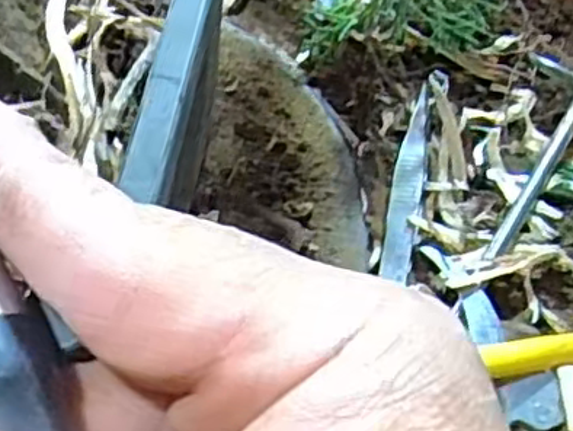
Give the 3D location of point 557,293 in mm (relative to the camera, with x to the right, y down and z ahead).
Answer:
(91, 26, 288)

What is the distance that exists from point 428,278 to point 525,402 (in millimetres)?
51

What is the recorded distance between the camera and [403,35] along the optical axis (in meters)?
0.333

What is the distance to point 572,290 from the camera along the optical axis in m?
0.286

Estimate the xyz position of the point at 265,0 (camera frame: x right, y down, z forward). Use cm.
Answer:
(-0.9, -9.0, 36.2)

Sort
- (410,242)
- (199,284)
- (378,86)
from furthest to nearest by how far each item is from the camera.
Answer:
(378,86) > (410,242) > (199,284)

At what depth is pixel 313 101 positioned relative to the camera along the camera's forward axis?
1.030 feet

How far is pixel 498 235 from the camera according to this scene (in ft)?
0.939

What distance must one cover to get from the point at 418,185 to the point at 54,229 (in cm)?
18.5

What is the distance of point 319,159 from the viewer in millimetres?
299

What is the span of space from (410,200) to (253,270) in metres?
0.175

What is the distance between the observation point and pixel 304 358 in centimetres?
11.3

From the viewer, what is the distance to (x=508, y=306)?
27.9cm

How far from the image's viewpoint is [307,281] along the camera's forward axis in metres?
0.119

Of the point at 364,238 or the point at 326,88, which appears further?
the point at 326,88

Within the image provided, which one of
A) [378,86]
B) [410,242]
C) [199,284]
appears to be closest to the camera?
[199,284]

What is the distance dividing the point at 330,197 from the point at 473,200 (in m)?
0.049

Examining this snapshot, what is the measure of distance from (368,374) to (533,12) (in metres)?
0.271

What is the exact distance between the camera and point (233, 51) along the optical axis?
0.326m

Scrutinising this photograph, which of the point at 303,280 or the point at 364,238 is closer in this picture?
the point at 303,280

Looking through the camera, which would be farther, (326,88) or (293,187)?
(326,88)

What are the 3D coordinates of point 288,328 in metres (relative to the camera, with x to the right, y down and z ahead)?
(0.000, 0.015, 0.115)
